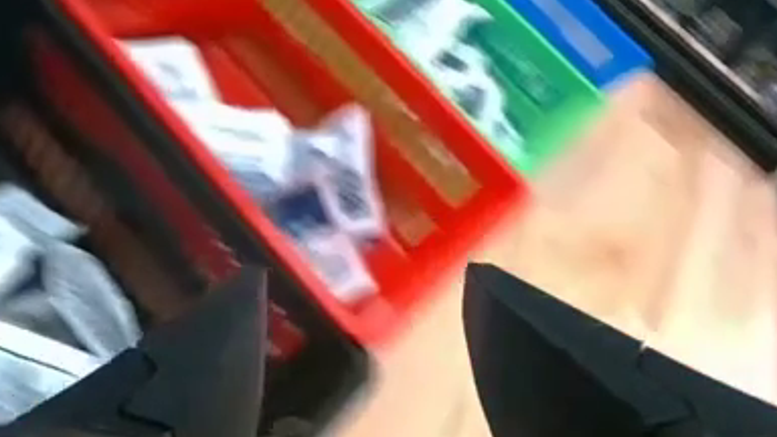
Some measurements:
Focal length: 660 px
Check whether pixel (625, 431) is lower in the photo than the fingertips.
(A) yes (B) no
A
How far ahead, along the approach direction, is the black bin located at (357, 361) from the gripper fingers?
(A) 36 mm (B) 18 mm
A
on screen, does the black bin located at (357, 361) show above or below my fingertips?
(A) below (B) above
A
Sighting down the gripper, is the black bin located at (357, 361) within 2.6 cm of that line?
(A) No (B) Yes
A
